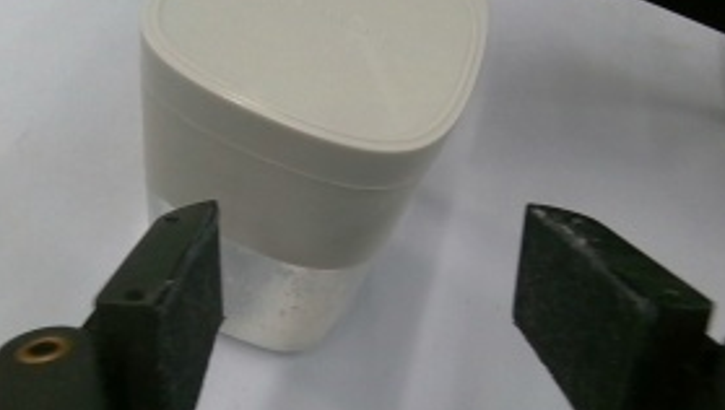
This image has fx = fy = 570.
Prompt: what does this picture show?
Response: a pale grey container with a clear lower part sits on a white surface between the dark jaws of a gripper.

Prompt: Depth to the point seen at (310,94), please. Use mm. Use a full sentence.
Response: The point seen at (310,94) lies at roughly 125 mm from the camera.

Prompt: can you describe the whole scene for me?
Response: two black gripper jaws reach in from the bottom corners over a plain whitish surface. a light grey, rounded container with a see-through base stands near the left jaw, and the space by the right jaw is empty. there's also a bit of something black in the top right corner.

